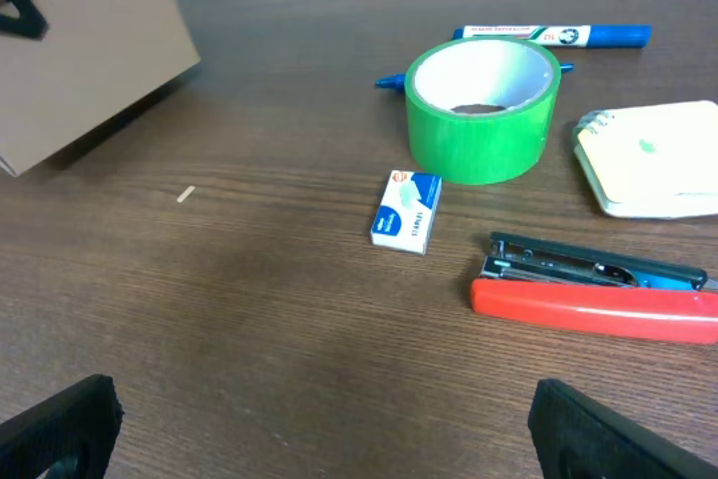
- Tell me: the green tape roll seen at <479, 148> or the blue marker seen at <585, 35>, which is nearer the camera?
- the green tape roll
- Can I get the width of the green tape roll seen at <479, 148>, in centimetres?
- 8.3 centimetres
